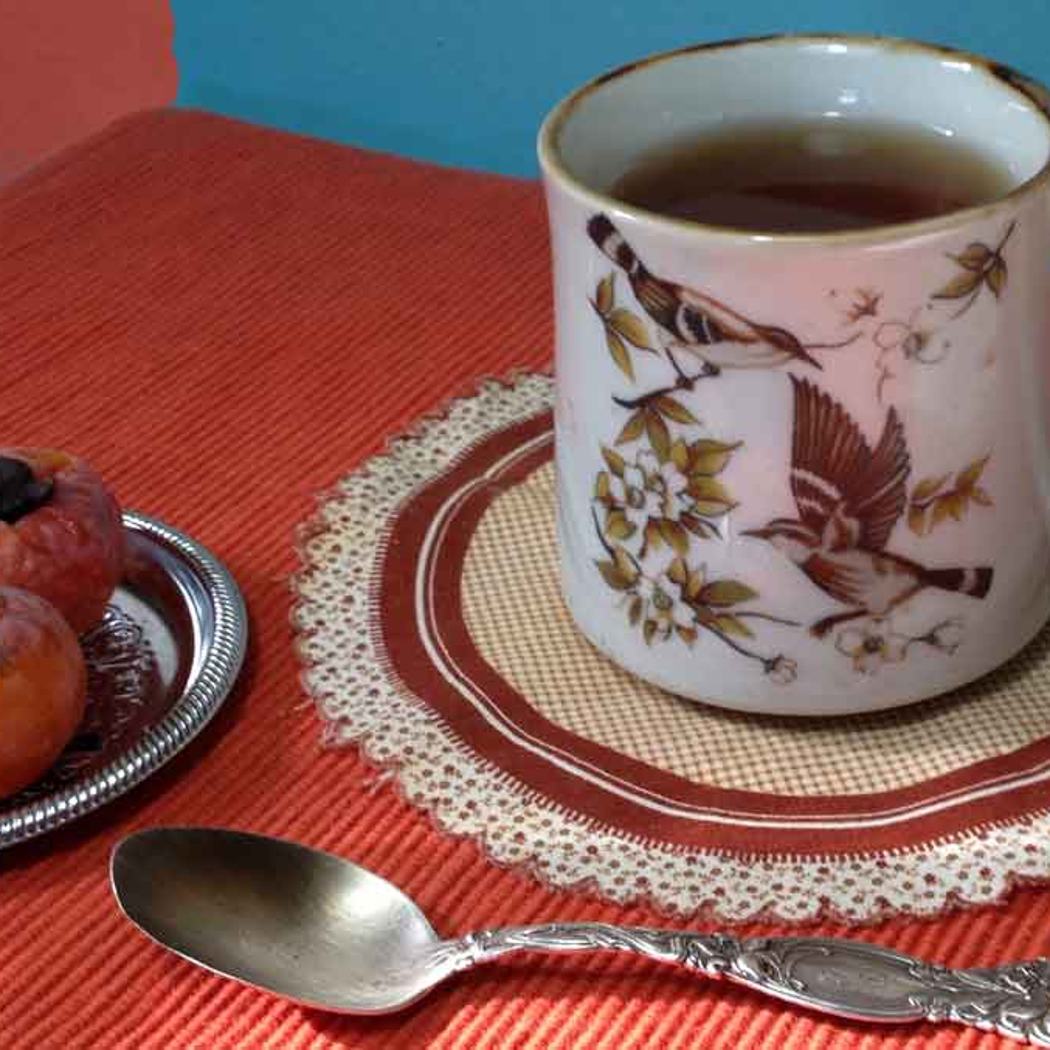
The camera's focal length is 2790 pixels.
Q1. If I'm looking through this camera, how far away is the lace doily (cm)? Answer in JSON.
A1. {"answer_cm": 44.8}

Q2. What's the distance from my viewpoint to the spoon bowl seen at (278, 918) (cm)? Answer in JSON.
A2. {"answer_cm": 42.0}

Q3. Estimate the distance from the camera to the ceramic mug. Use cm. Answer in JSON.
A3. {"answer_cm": 42.5}

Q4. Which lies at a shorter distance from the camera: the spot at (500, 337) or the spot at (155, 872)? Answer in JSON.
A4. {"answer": "spot at (155, 872)"}

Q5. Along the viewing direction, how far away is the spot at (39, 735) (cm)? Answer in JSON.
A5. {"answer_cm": 43.6}

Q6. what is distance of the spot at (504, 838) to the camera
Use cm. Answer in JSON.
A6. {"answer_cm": 43.5}

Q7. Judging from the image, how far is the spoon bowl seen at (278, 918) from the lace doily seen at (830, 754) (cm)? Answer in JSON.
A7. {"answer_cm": 9.4}

